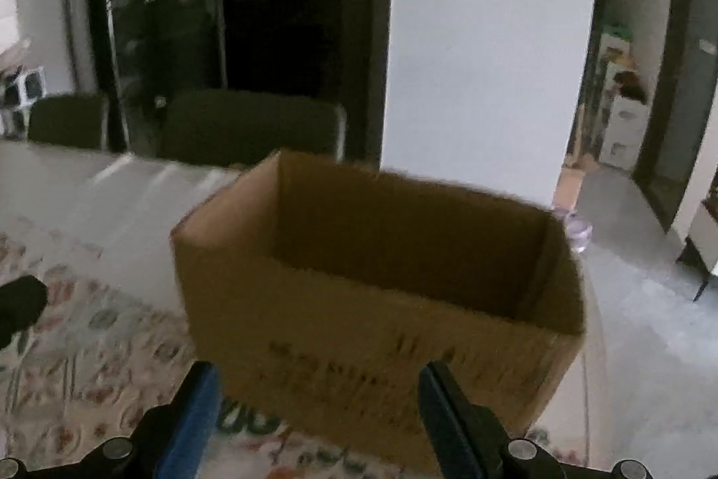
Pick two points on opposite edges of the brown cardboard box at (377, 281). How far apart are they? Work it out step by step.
Actual size ≈ 20.2 cm
Edges: (340, 444), (402, 177)
Size in the image = √((402 - 340)² + (444 - 177)²) = 274 px
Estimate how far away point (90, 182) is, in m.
0.635
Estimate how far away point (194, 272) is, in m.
0.232
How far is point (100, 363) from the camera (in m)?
0.333
